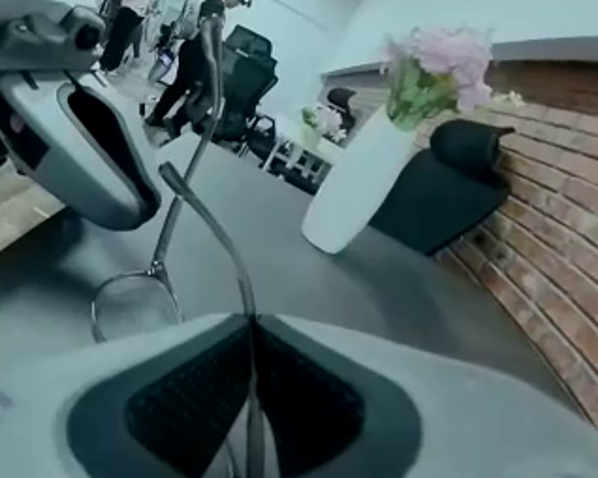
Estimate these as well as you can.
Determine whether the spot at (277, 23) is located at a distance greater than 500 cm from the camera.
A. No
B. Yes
A
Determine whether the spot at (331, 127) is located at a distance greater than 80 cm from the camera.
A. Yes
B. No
A
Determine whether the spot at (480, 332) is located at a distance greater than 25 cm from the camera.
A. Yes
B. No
A
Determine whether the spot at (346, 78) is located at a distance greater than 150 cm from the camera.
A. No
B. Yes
B
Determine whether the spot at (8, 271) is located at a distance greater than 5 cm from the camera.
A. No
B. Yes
B
